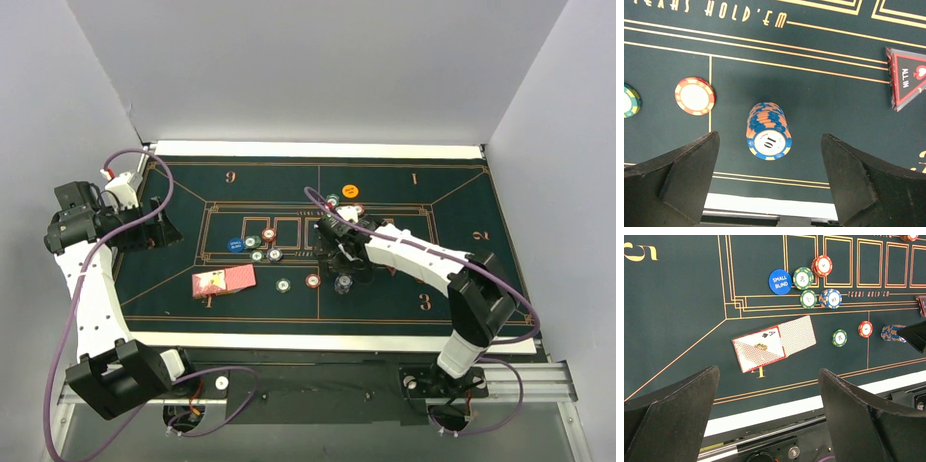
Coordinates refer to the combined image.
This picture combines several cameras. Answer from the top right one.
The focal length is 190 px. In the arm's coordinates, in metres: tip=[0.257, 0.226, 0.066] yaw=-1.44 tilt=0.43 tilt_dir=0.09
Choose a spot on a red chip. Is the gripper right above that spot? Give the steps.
Red chip: pixel (695, 96)
Spot straight below the gripper: (770, 128)
Error right in the image ≈ -0.077 m
Error up in the image ≈ 0.015 m
Image right, in the arm's axes = (cos(yaw), sin(yaw)) = (cos(-1.44), sin(-1.44)) = (0.130, -0.991)
Image up, in the arm's axes = (-sin(yaw), cos(yaw)) = (0.991, 0.130)
Move = error right × image right + error up × image up = -0.077 × (0.130, -0.991) + 0.015 × (0.991, 0.130) = (0.005, 0.078) m
Target = tip + move = (0.257, 0.226) + (0.005, 0.078) = (0.262, 0.304) m
Length of the move = √(0.005² + 0.078²) = 0.078 m
Lined up (within 0.02 m)? 0.078 ≥ 0.02, so no
